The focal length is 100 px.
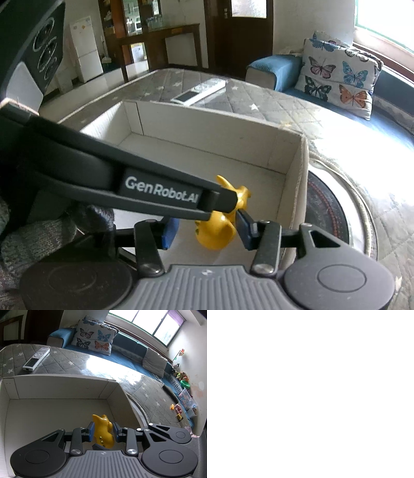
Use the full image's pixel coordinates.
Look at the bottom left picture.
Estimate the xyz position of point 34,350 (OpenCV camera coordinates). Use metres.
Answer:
(-0.316, -0.230, 0.304)

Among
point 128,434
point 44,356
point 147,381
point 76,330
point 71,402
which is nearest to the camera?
point 128,434

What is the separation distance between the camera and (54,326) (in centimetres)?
129.9

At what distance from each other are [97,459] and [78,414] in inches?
6.79

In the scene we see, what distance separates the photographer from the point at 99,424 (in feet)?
0.58

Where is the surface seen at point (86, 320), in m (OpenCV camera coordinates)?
(-0.268, -1.248, 1.075)

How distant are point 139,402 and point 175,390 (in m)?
2.04

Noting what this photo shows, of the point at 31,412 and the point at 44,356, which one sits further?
the point at 44,356

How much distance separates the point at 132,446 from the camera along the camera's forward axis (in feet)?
0.22

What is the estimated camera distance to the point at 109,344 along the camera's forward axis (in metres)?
1.30

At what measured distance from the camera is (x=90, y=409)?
237 mm

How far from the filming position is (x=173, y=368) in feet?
6.16

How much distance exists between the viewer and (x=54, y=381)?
0.17 metres

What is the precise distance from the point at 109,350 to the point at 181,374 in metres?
1.86

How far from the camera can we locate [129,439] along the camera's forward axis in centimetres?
7.9

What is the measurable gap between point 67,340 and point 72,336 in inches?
8.27

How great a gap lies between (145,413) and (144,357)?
5.812ft

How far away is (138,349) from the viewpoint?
1592mm

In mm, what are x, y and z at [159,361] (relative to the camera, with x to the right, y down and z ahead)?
(1151, -823, 1655)

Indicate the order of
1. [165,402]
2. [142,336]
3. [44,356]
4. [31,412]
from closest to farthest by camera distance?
[31,412], [44,356], [165,402], [142,336]

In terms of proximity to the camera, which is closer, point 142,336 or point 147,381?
point 147,381

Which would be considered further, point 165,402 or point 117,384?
point 165,402

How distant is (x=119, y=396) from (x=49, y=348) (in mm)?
356
